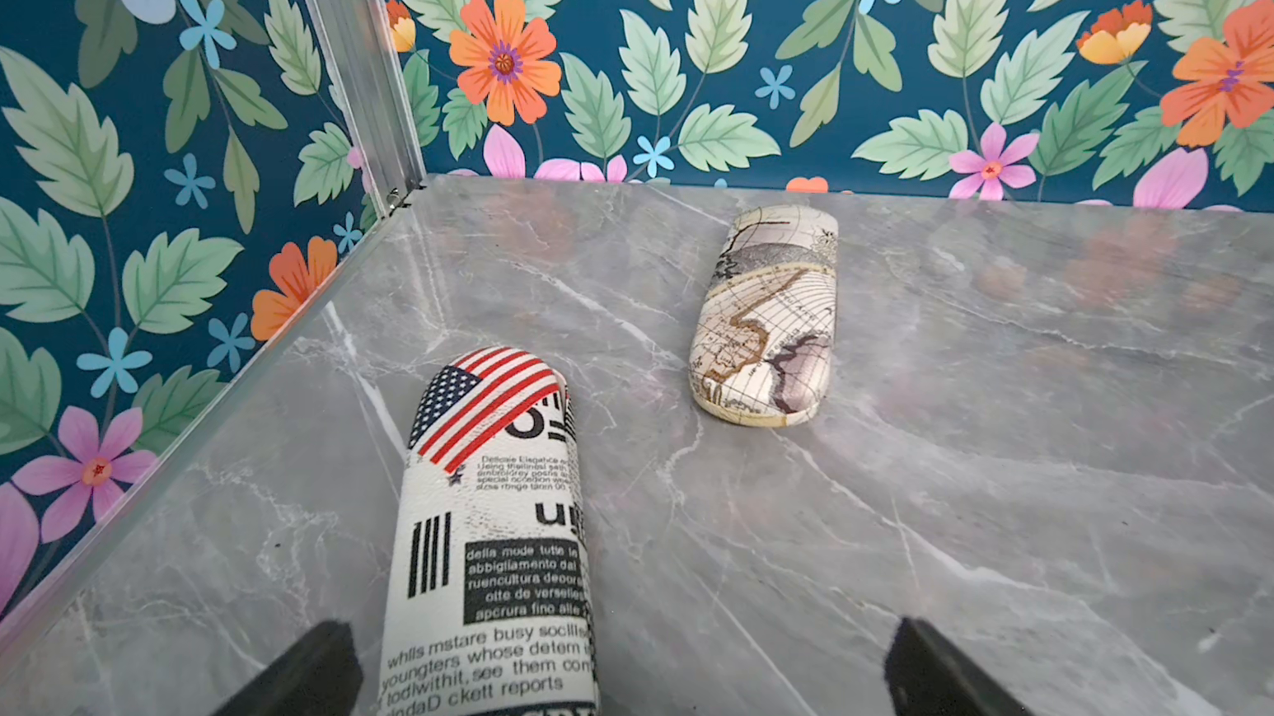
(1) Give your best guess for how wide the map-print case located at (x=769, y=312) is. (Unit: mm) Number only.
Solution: 59
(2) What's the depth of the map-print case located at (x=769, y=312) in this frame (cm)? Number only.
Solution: 24.3
